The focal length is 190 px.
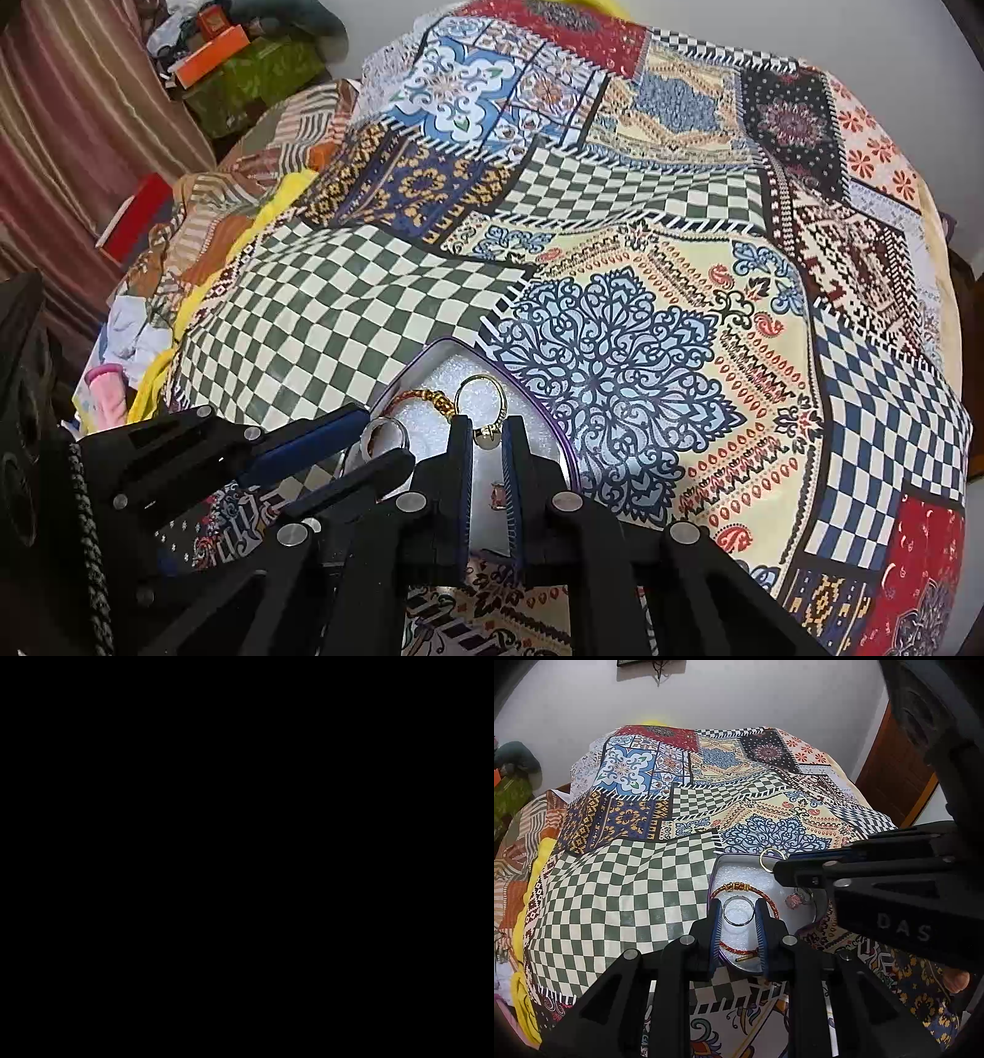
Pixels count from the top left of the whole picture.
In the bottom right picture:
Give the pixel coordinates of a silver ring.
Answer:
[737,912]

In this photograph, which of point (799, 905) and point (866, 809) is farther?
point (866, 809)

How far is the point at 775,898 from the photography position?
14.8cm

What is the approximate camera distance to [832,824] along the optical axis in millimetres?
219

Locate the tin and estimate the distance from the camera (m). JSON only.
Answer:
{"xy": [714, 871], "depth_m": 0.150}

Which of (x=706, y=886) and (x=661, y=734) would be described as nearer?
(x=706, y=886)

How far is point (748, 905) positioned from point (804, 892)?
0.05 meters

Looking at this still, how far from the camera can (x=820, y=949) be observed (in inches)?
5.36

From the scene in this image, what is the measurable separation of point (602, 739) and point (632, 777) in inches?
8.37

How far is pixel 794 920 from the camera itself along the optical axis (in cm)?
13.5

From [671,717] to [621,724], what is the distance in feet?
1.07

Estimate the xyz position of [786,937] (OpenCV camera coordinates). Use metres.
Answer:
(0.022, 0.038, 0.083)

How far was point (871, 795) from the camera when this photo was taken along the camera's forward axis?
1557 millimetres

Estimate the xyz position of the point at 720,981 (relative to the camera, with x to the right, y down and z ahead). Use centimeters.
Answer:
(-1.5, 9.9, 12.7)

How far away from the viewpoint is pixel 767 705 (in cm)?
98.4

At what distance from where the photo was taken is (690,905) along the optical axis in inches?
6.31

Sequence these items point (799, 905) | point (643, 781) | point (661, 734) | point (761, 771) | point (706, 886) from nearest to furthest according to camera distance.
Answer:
point (799, 905) → point (706, 886) → point (643, 781) → point (761, 771) → point (661, 734)

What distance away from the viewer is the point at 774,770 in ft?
1.15

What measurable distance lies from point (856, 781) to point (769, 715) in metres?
1.32
